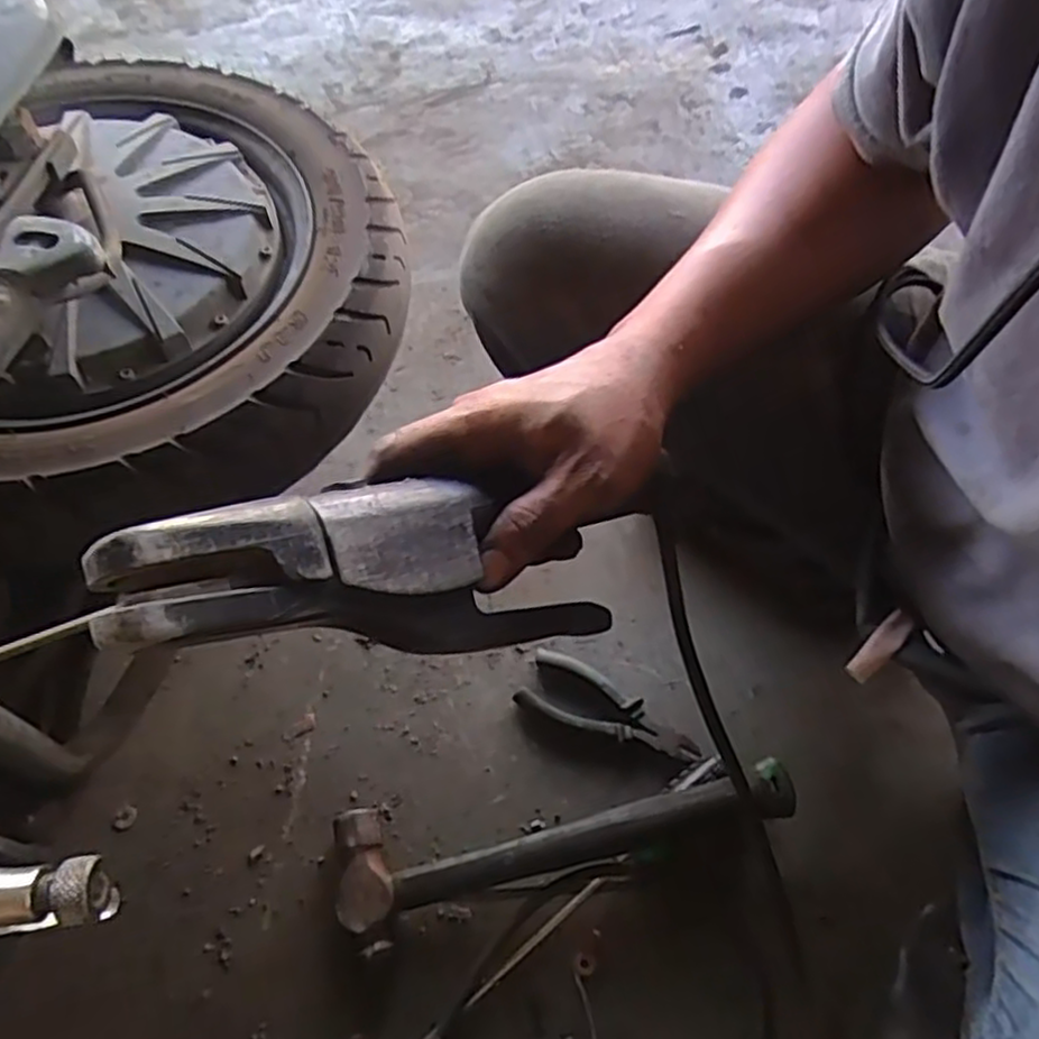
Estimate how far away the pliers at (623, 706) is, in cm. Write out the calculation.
Edges: (520, 687), (691, 762)
Real size across the line of sight ≈ 15.6 cm
Apparent size = √((691 − 520)² + (762 − 687)²) = 187 px
Focal length ≈ 790 px
Distance from the camera = focal length × real size ÷ apparent size = 790 × 15.6 ÷ 187 = 65.9 cm
